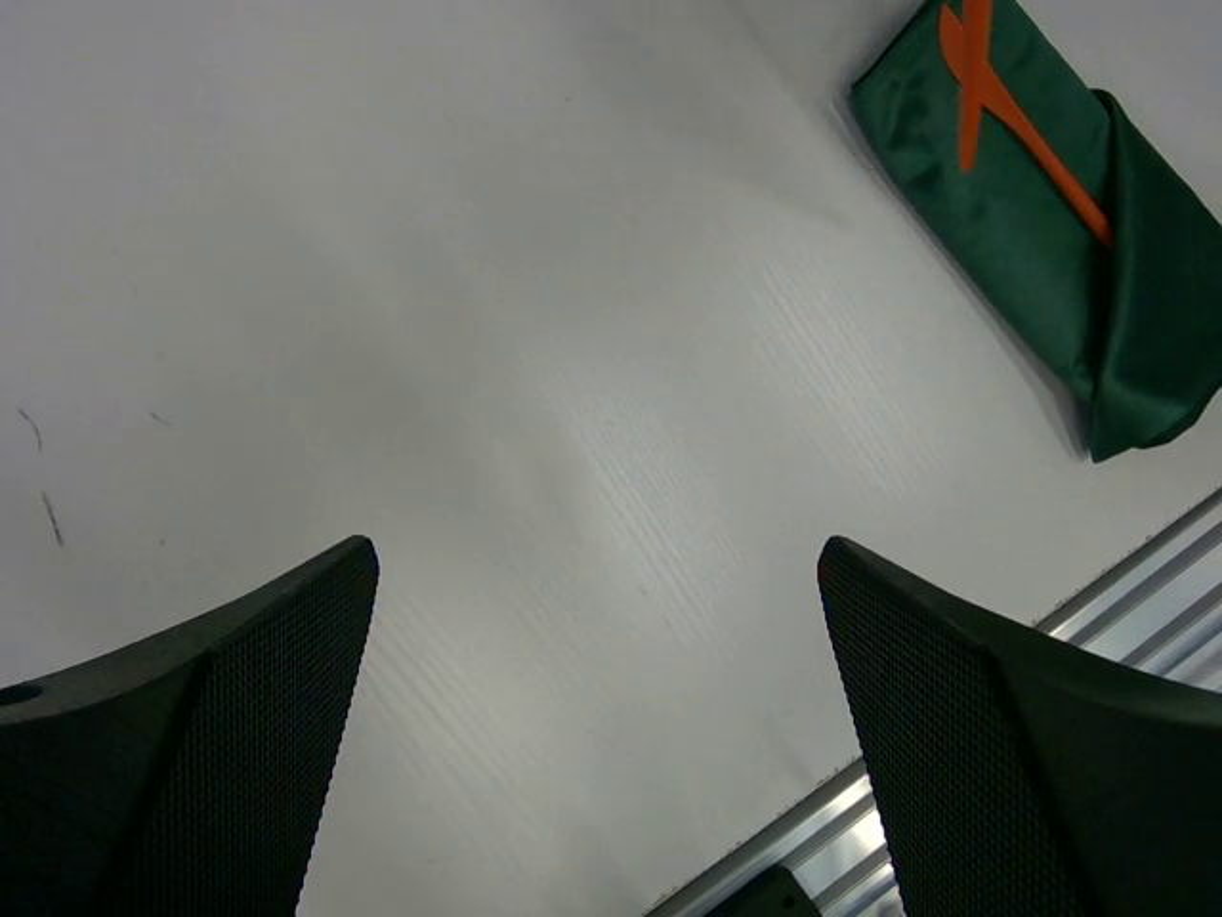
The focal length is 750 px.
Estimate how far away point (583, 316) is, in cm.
35.7
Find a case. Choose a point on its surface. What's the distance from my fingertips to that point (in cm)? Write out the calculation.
Where the fingertips would meet: pixel (596, 554), depth ≈ 14.9 cm
Case: pixel (1041, 230), depth ≈ 37.4 cm
Ahead = object depth - fingertip depth = 37.4 - 14.9 = 22.5 cm
Right of the fingertips ≈ 21.9 cm
Down from the fingertips ≈ -13.5 cm
Distance = sqrt(ahead^2 + right^2 + down^2) = sqrt(22.5^2 + 21.9^2 + (-13.5)^2) = 34.2 cm
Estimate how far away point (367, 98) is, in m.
0.34
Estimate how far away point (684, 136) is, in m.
0.36
